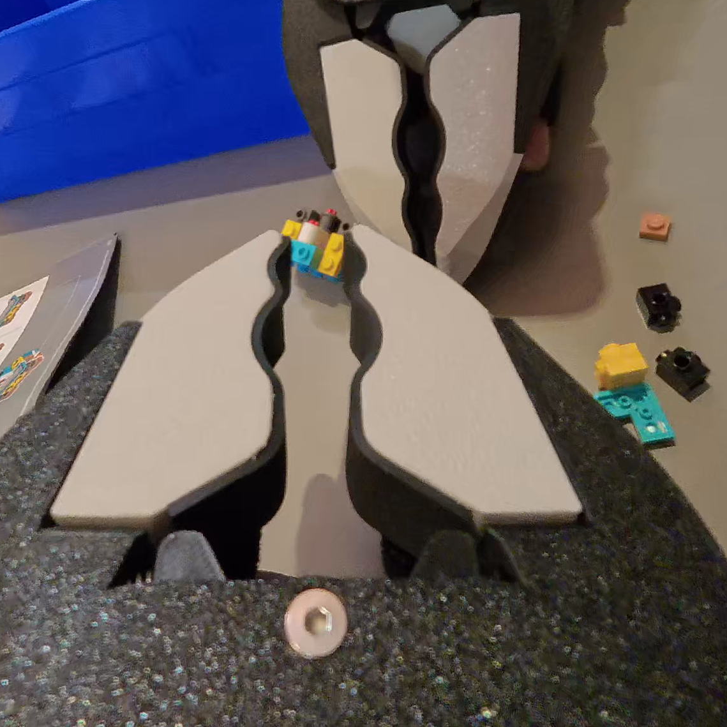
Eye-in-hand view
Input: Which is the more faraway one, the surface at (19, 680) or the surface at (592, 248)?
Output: surface at (592, 248)
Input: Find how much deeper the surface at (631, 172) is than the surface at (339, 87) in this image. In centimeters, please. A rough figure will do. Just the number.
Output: 3
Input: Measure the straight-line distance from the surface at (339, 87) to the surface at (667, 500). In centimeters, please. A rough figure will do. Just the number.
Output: 15
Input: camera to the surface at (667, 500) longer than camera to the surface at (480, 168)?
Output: no
